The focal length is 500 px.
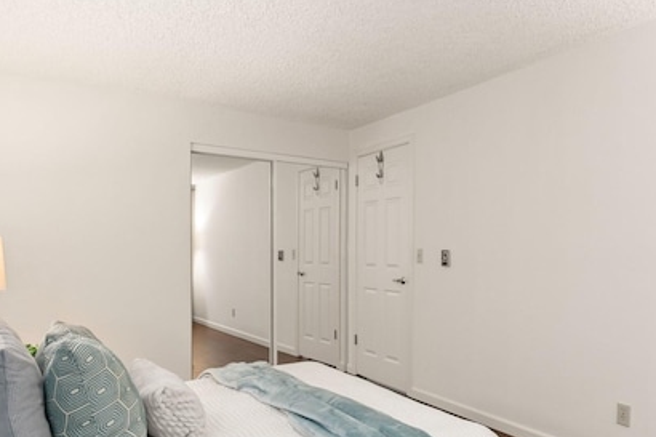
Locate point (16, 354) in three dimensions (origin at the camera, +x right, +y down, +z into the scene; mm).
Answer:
(-811, 363, 1380)

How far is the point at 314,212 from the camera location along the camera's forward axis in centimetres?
478

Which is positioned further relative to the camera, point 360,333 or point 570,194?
point 360,333

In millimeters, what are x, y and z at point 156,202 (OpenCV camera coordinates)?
(-1280, -107, 3950)

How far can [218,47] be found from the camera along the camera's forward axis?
3035 mm

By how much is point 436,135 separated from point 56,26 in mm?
2469

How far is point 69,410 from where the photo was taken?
1.38m

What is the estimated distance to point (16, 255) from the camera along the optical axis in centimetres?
352

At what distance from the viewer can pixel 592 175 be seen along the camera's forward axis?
2.69m

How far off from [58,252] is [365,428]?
2850mm

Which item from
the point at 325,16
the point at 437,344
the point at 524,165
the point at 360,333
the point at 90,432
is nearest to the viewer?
the point at 90,432

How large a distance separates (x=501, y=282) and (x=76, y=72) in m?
3.13

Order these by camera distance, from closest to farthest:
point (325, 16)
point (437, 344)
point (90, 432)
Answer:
point (90, 432) → point (325, 16) → point (437, 344)

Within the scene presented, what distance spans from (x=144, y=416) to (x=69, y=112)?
2.78m

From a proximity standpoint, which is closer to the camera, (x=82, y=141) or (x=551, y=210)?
(x=551, y=210)

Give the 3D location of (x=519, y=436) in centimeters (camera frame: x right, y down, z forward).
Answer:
(123, 140, 299)

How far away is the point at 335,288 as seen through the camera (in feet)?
15.5

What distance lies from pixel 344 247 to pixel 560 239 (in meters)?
2.26

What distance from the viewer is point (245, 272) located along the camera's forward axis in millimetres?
5098

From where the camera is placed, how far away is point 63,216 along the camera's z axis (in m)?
3.66

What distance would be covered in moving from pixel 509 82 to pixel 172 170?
256 cm

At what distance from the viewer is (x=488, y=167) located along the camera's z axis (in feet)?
11.0

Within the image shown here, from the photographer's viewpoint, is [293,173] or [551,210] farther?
[293,173]
